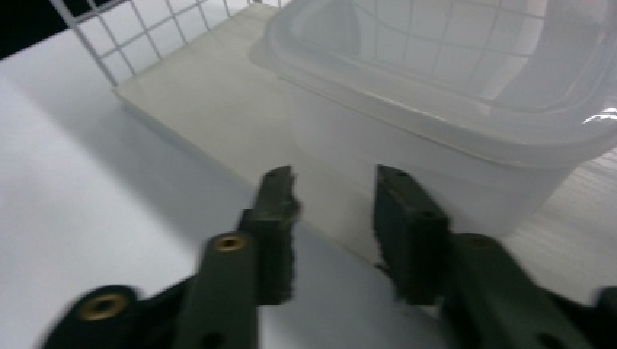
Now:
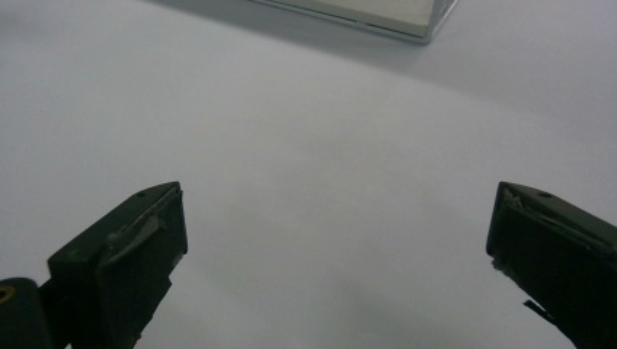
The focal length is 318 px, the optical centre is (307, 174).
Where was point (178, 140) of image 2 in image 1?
out of view
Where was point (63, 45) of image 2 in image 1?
out of view
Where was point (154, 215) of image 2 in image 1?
on the gripper
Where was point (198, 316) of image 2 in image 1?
out of view
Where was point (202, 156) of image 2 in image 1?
out of view
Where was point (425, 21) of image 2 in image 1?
out of view
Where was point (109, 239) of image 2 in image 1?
on the gripper
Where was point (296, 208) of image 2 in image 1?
out of view
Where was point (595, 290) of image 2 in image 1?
on the gripper
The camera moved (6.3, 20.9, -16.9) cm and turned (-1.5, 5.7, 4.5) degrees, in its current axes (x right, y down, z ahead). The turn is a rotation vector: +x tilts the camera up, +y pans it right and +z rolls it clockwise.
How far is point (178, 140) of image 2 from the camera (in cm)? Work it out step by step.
Match in image 1: out of view, so can't triangulate
Depth ≈ 21.7 cm
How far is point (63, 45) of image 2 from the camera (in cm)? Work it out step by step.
Match in image 1: out of view, so can't triangulate
Depth ≈ 30.0 cm
